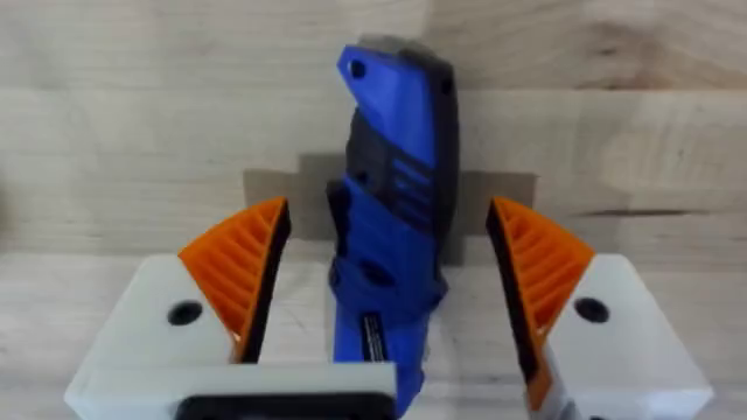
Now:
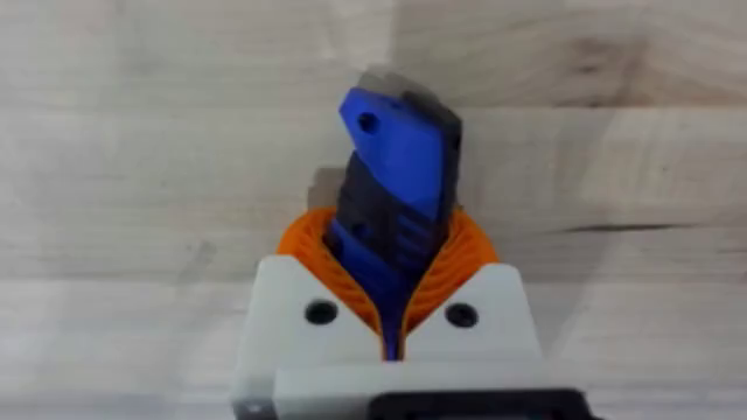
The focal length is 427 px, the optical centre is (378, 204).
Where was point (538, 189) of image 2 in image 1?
[559, 171]
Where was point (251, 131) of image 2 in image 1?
[291, 110]
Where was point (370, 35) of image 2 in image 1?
[403, 21]
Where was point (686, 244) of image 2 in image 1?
[706, 229]
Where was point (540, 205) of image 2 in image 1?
[561, 187]
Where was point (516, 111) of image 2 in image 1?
[538, 93]
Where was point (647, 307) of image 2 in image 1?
[667, 294]
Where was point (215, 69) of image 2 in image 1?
[261, 51]
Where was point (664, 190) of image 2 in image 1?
[682, 174]
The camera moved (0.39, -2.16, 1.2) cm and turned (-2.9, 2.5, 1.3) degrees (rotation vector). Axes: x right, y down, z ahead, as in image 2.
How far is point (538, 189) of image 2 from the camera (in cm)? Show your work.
In image 1: (559, 171)
Lens distortion: small
With the camera's turn undone = (559, 171) rotated by (2.9, -2.5, -1.3) degrees = (537, 146)
Disparity in y = 146 - 189 = -43 px
Pixels from centre = 146 - 204 = -58 px
Depth = (focal length × move down - pixels from centre × move ahead) / disparity = (427 × (-2.16) - (-58) × 1.2) / (-43) = (-922.32 - (-69.6)) / (-43) = -852.72 / (-43) = 19.8 cm
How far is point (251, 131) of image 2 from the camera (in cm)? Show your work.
In image 1: (291, 110)
Lens distortion: small
With the camera's turn undone = (291, 110) rotated by (2.9, -2.5, -1.3) degrees = (268, 88)
Disparity in y = 88 - 131 = -43 px
Pixels from centre = 88 - 204 = -116 px
Depth = (focal length × move down - pixels from centre × move ahead) / disparity = (427 × (-2.16) - (-116) × 1.2) / (-43) = (-922.32 - (-139.2)) / (-43) = -783.12 / (-43) = 18.2 cm
